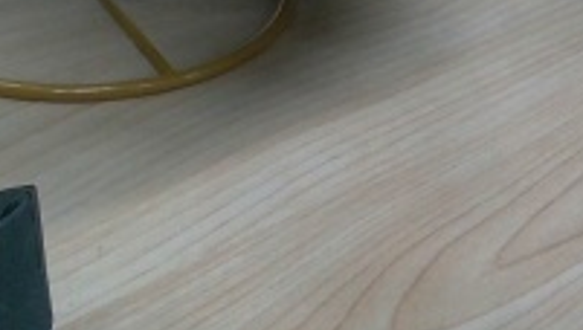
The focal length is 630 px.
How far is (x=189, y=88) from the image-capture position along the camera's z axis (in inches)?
8.28

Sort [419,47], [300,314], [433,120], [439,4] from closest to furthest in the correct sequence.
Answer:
[300,314] → [433,120] → [419,47] → [439,4]

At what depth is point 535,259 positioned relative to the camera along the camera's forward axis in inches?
6.40

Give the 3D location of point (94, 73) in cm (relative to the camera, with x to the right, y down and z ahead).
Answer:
(-6.5, -3.0, 20.9)

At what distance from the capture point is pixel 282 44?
0.24m

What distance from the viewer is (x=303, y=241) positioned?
160mm

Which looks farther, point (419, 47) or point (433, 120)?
point (419, 47)

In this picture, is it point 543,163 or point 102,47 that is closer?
point 543,163

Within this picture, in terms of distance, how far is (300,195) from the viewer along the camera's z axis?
17.4cm

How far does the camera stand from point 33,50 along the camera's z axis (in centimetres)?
21.7

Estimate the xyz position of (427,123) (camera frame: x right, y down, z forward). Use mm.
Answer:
(44, -14, 206)

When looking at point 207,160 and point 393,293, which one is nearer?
point 393,293

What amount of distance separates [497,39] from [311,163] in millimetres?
116

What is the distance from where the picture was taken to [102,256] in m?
0.15

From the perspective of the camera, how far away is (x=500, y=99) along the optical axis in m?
0.22

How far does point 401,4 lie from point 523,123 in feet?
0.29

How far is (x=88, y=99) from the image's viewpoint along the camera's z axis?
0.20 m

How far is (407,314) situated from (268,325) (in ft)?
0.11

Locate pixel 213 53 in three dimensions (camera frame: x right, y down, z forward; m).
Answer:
(-0.028, -0.040, 0.226)

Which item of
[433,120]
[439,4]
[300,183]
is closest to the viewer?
[300,183]

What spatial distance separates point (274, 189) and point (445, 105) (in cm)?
7.5

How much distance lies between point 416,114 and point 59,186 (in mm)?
114
